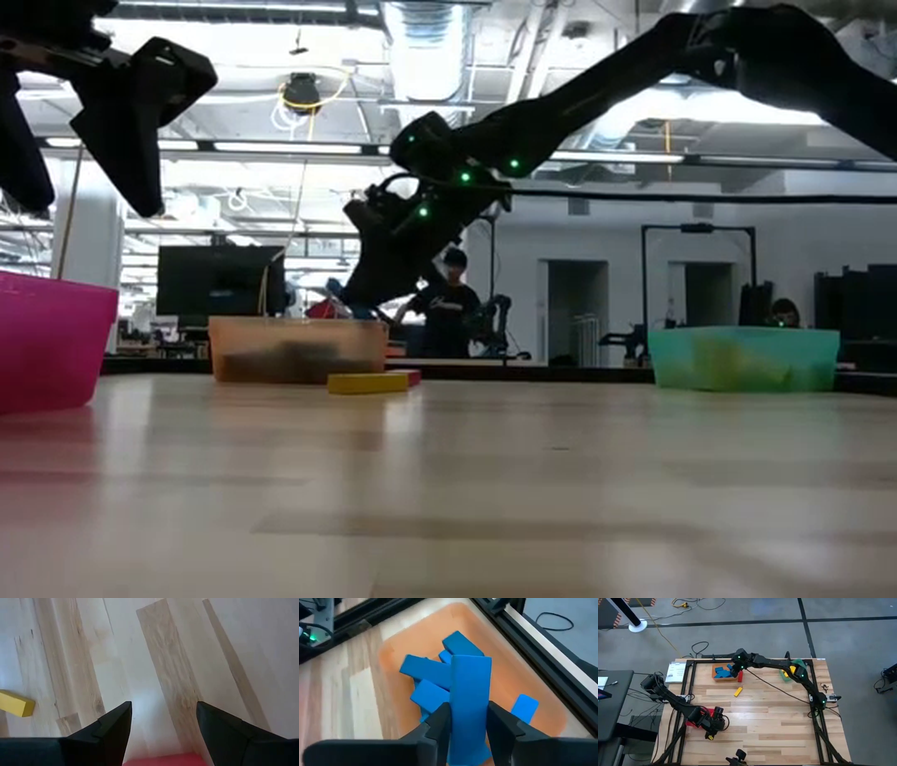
### how far sideways is the yellow block at (13, 703) from the tool tip
Give it in mm.
Left 223 mm.

### I want to know how far the yellow block at (13, 703) is from the camera. Give it in mm.
Approximately 232 mm.

